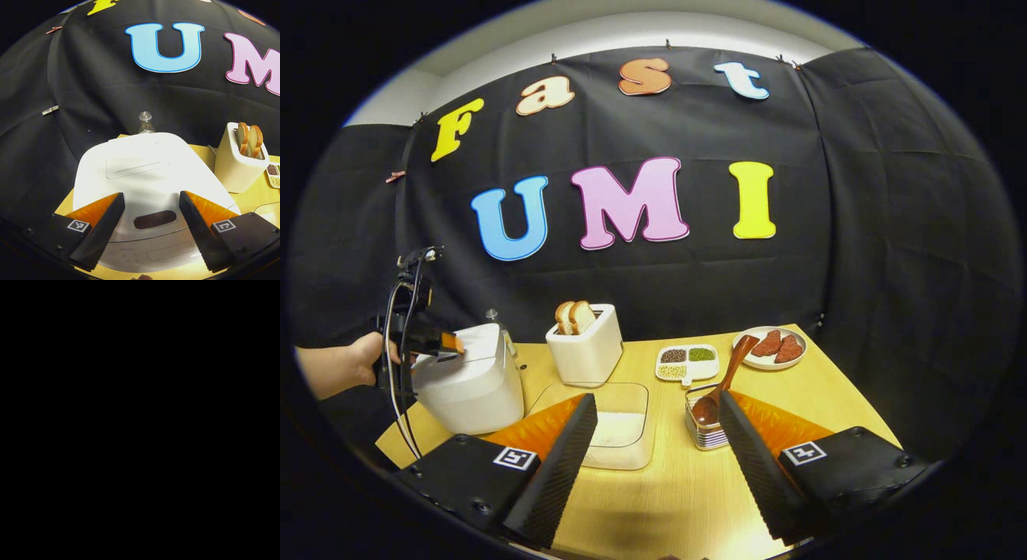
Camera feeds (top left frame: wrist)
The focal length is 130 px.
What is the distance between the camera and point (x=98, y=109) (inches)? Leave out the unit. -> 24.0
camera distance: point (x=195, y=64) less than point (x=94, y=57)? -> Yes.
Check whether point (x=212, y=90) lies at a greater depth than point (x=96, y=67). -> No.
